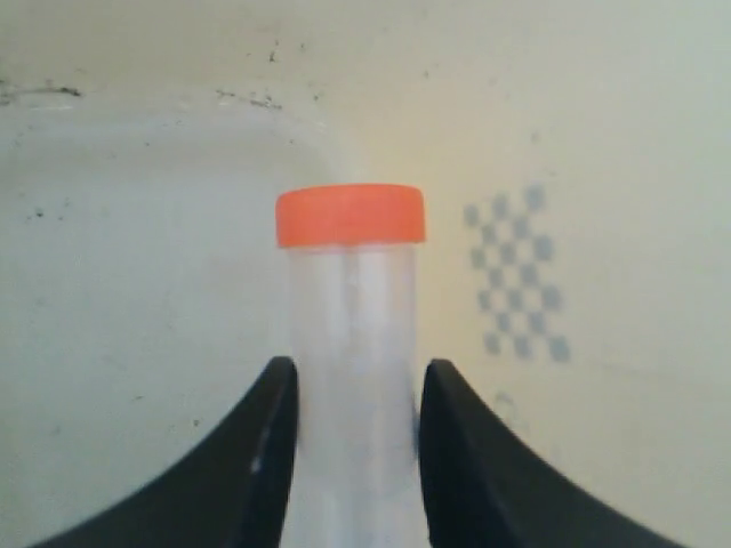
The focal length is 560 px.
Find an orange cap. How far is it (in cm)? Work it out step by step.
Position in the image: (338, 214)
Edge pixels: (349, 185), (351, 244)
Size in the image = √((351 − 349)² + (244 − 185)²) = 59 px
Real size ≈ 1.1 cm
Distance from the camera = focal length × real size ÷ size in the image = 560 × 1.1 ÷ 59 = 10.4 cm
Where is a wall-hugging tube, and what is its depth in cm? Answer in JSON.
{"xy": [348, 236], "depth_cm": 10.4}
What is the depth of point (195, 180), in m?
0.187
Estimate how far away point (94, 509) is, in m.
0.165
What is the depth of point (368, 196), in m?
0.104
